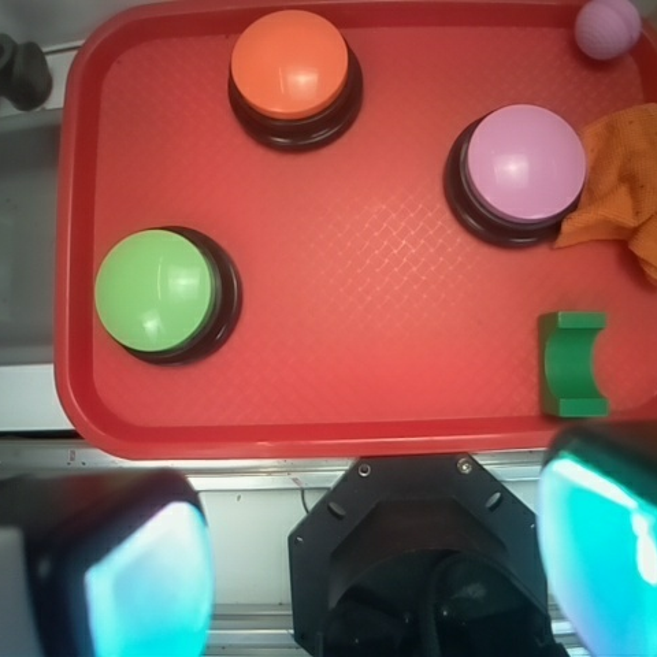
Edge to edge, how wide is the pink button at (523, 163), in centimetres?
approximately 7.1 centimetres
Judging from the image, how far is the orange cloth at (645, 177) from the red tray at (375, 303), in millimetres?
approximately 176 millimetres
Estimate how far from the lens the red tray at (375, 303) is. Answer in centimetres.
approximately 28.6 centimetres
